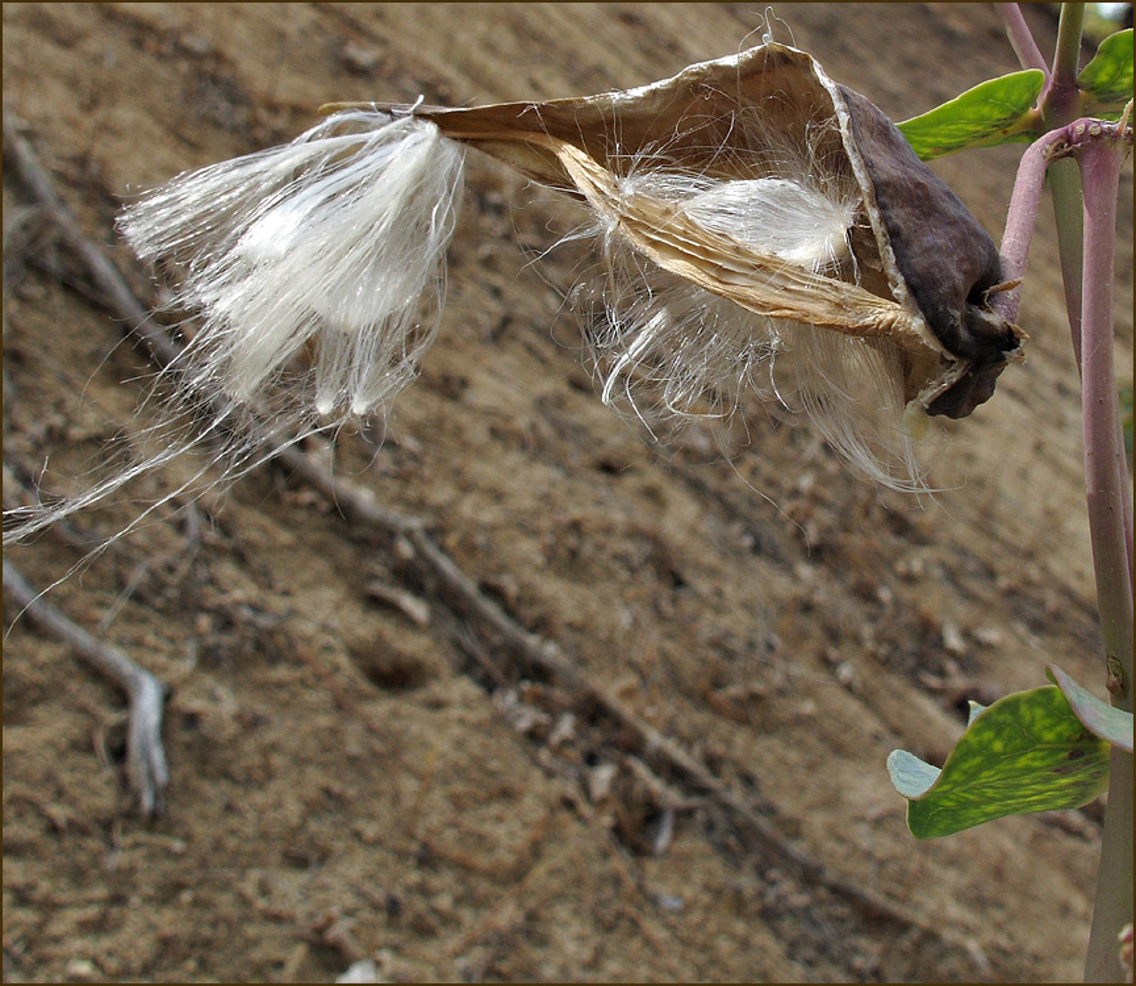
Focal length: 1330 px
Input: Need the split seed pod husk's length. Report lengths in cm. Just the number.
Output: 8.4
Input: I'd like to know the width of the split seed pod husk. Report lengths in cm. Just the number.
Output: 2.9
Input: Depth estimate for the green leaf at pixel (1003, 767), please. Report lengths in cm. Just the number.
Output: 16.4
